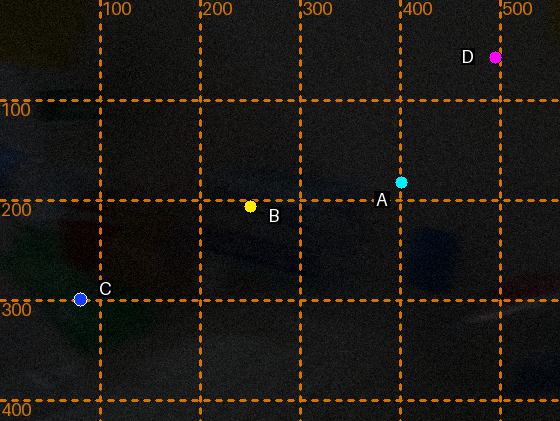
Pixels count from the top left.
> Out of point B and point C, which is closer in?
Point B.
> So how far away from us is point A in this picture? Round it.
Approximately 32 centimeters.
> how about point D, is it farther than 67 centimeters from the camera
No.
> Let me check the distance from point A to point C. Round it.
Approximately 25 centimeters.
